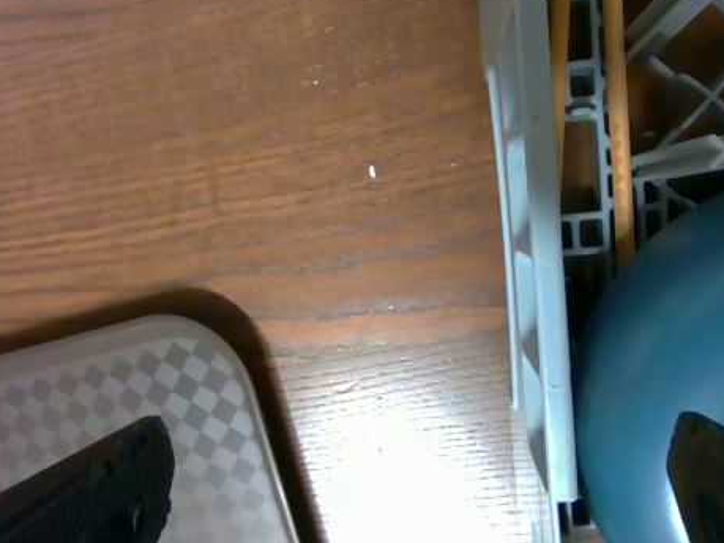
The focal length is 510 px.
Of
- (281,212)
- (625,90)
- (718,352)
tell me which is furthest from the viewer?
(281,212)

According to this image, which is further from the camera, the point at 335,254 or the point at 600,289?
the point at 335,254

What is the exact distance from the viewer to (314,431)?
0.925ft

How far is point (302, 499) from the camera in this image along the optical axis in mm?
288

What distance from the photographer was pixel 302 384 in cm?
28.0

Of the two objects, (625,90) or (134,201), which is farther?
(134,201)

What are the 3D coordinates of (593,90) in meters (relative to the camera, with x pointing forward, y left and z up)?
(0.213, -0.101, 0.079)

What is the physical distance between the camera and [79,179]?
295mm

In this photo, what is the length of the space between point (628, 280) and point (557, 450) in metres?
0.070

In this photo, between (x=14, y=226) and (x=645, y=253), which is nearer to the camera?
(x=645, y=253)

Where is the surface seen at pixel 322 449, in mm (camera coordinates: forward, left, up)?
(282, 21, -97)

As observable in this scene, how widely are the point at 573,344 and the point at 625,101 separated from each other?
0.105m

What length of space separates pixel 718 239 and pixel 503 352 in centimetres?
11.9

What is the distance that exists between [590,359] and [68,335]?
28.1cm

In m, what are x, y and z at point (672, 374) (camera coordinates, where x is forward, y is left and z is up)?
(0.150, -0.097, -0.032)

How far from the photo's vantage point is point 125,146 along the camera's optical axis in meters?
0.286

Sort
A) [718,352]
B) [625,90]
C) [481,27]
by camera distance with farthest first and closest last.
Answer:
[481,27] → [625,90] → [718,352]

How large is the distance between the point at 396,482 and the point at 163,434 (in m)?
0.203

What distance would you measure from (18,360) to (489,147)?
0.954 ft

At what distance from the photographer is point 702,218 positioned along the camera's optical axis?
6.72 inches

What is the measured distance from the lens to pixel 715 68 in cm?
21.4

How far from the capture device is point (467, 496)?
26.7 centimetres

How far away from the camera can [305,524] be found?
290mm
